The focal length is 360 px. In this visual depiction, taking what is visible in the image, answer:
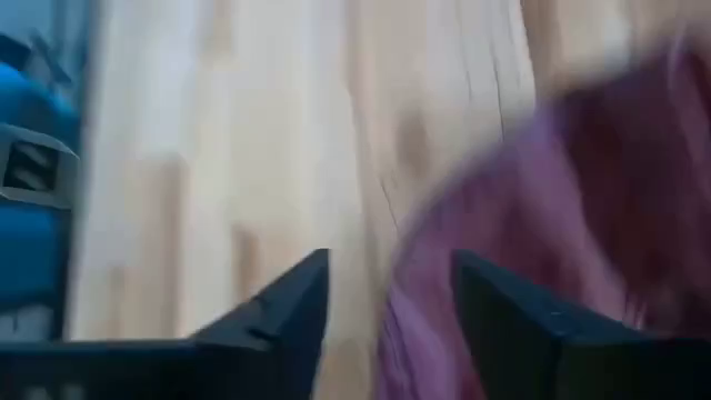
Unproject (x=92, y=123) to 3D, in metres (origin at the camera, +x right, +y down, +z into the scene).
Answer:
(-0.220, -0.063, 0.291)

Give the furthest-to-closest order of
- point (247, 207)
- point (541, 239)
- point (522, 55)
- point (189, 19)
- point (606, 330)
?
1. point (189, 19)
2. point (247, 207)
3. point (522, 55)
4. point (541, 239)
5. point (606, 330)

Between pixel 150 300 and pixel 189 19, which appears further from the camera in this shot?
pixel 189 19

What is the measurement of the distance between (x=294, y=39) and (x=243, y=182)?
0.103 meters

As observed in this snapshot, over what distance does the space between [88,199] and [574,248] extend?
1.082 ft

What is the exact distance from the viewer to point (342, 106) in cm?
22.1

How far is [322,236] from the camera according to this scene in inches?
8.25

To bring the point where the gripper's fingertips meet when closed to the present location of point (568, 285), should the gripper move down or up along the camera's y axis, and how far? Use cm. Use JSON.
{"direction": "down", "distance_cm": 2.0}

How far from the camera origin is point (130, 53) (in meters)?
0.293

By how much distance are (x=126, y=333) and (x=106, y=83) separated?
0.201m

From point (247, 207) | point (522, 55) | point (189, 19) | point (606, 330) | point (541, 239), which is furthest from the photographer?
point (189, 19)

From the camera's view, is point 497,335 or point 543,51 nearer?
point 497,335

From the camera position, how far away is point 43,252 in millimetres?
266

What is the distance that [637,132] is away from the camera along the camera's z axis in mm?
167

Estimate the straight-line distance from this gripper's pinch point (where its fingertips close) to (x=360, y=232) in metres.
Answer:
0.094

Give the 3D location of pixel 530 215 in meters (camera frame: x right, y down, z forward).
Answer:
(0.082, 0.007, 0.175)

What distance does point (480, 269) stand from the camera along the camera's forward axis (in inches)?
3.50

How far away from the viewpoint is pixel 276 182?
8.90 inches

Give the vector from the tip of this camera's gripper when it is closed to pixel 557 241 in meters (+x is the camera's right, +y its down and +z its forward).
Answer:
(0.081, 0.001, 0.060)

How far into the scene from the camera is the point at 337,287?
20.1cm

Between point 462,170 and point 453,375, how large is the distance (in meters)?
0.102

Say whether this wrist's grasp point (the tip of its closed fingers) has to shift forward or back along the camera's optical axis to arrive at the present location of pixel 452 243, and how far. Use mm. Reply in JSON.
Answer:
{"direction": "forward", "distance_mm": 76}

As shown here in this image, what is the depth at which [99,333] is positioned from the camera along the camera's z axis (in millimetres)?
248

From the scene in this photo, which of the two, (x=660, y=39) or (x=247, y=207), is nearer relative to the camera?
(x=660, y=39)

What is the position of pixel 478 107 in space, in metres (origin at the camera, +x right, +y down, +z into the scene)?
(0.062, -0.051, 0.195)

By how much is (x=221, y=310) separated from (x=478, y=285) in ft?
0.602

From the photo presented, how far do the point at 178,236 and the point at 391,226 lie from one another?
5.81 inches
